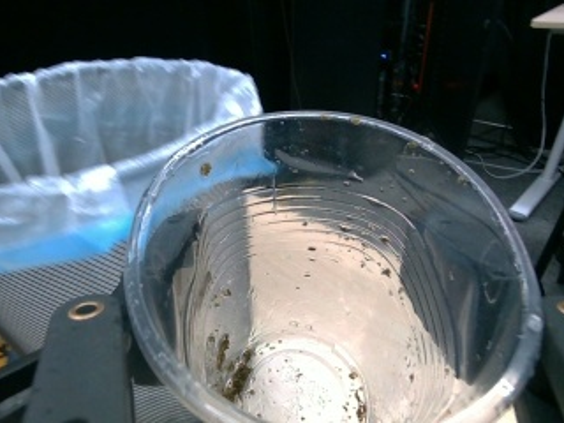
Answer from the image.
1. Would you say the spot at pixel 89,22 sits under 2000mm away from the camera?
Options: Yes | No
Yes
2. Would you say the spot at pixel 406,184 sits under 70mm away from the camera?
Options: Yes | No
No
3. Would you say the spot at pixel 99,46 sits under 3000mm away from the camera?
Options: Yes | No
Yes
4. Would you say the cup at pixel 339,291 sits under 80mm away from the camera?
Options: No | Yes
No
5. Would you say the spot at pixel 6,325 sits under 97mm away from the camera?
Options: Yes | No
No
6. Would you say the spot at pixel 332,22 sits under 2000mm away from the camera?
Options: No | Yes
Yes
